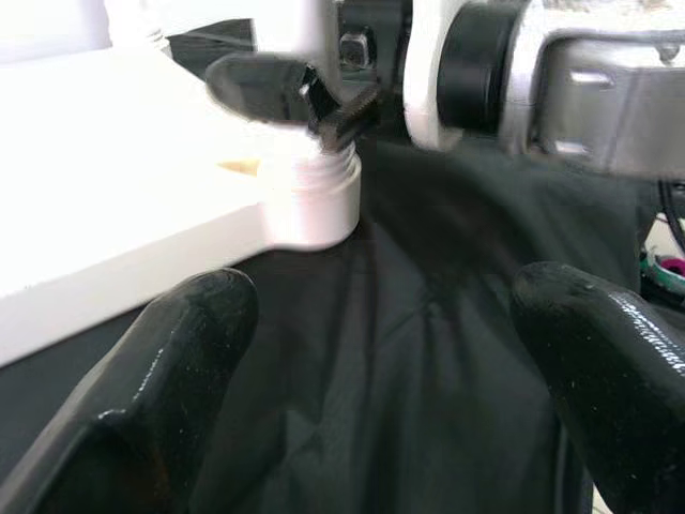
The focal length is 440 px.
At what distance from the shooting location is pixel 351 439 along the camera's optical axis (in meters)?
0.16

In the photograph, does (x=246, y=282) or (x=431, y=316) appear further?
(x=431, y=316)

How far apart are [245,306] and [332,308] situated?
118 millimetres

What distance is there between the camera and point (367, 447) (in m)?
0.16

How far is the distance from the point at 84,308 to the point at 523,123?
195 millimetres

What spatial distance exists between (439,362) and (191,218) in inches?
5.25

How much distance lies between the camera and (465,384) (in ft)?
0.58

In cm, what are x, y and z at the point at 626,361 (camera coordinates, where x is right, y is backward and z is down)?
(4.2, -6.5, 1.6)

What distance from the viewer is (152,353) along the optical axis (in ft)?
0.21

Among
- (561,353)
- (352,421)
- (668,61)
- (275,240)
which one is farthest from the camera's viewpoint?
(275,240)

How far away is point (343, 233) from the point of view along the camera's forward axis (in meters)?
0.24

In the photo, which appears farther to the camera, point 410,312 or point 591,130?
point 410,312

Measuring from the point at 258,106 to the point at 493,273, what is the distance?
0.14 metres

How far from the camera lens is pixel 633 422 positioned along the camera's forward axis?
0.209 feet

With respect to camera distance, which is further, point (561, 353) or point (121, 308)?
point (121, 308)

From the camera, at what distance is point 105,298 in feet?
0.65

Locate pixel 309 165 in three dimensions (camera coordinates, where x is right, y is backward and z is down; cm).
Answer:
(-1.7, -20.3, -4.2)

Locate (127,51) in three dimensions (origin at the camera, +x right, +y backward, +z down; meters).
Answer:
(-0.226, -0.450, -0.211)

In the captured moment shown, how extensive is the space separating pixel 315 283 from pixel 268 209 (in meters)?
0.04

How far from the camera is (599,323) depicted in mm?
72

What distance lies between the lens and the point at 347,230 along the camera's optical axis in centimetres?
23.8

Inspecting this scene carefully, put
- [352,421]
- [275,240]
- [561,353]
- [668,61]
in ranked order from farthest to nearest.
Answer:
1. [275,240]
2. [352,421]
3. [668,61]
4. [561,353]

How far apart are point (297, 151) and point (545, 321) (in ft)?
0.47
